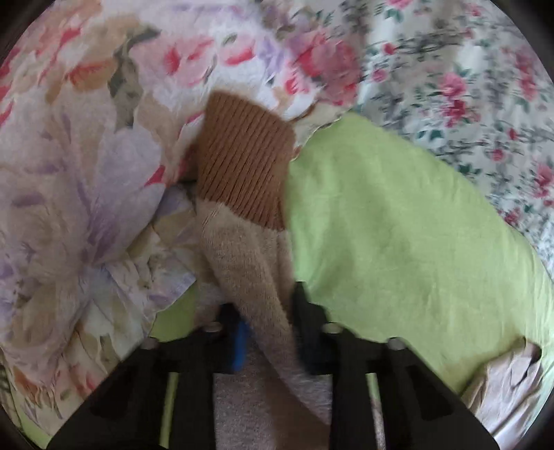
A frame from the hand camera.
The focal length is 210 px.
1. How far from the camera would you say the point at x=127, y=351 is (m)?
0.10 m or so.
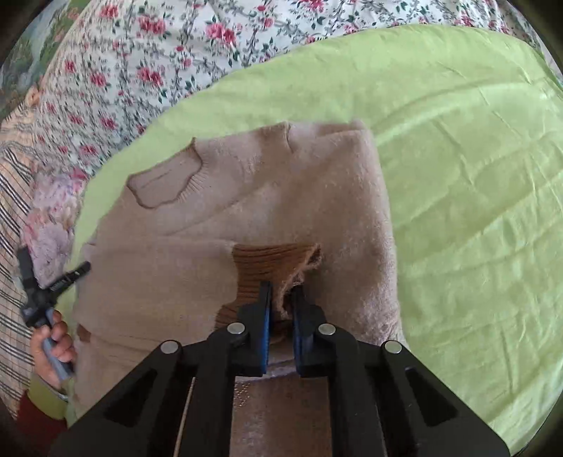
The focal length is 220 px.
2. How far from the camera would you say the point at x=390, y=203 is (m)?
0.13 m or so.
